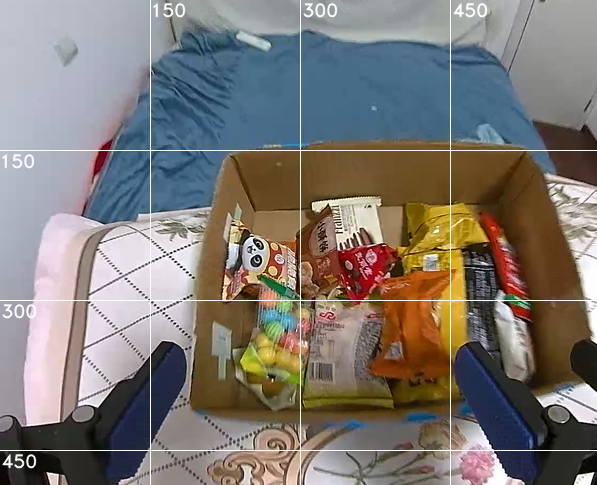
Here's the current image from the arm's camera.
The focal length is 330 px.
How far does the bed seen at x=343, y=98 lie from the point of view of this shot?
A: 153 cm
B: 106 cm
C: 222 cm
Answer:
B
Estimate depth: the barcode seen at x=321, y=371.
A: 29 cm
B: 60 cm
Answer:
A
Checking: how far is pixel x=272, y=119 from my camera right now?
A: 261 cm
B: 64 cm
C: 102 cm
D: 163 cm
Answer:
C
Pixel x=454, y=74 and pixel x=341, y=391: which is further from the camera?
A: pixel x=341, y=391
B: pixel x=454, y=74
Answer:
B
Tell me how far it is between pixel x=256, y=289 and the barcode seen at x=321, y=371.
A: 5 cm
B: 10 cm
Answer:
B
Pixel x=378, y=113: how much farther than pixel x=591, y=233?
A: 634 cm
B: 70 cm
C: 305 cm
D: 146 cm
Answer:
B
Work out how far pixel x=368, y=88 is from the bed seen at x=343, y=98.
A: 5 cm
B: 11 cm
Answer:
B
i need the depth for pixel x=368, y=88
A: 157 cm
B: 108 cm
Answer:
B
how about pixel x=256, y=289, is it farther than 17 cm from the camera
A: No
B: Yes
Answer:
B
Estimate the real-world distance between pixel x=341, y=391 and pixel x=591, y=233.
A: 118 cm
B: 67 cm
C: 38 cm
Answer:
C
